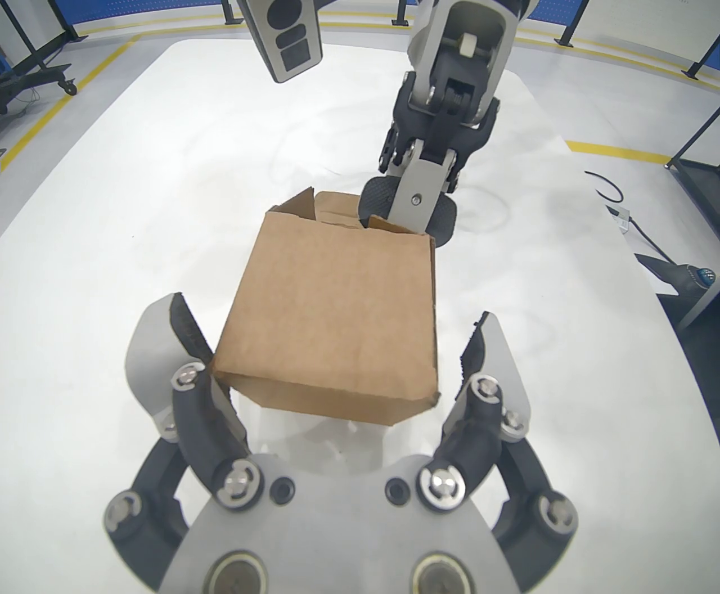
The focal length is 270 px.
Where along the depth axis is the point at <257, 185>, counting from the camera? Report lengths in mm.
255 mm
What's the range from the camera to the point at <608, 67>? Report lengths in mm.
1917 mm
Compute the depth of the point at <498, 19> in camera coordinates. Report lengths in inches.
4.1 in
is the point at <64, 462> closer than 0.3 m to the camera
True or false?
true
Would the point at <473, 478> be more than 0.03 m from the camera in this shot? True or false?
true
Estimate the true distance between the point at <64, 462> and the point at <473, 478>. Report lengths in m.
0.210 m
